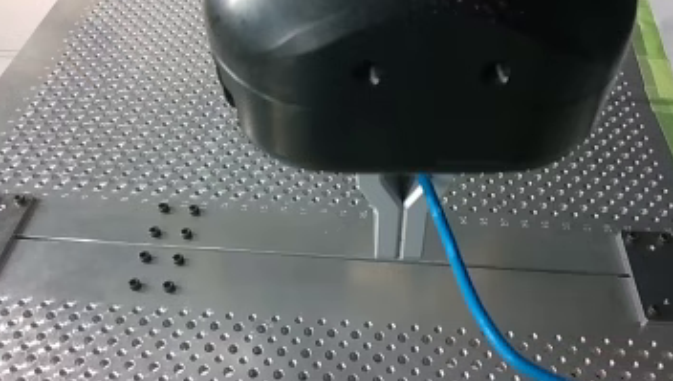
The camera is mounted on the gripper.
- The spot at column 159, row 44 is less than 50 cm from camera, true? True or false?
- false
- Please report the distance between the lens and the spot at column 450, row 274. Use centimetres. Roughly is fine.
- 53 cm
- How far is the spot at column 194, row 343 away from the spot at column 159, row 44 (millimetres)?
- 445 mm
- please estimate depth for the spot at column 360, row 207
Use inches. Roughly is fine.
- 23 in
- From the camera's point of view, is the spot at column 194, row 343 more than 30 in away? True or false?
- false
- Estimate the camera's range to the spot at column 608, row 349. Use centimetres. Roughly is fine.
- 48 cm
